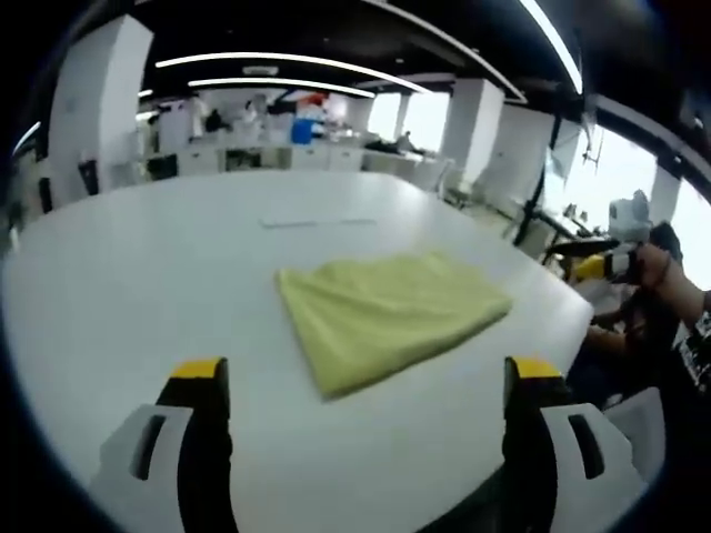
Find the distance between the pale yellow garment seen at 389,317 and the camera.
[a] 72.8 centimeters [b] 32.2 centimeters [c] 48.4 centimeters

b

Find the distance between pixel 388,439 and the camera.
[a] 26.7 centimeters [b] 17.6 centimeters

b

Find the distance between pixel 432,394 and the camera.
[a] 22.5 centimeters [b] 47.9 centimeters [c] 10.6 centimeters

a

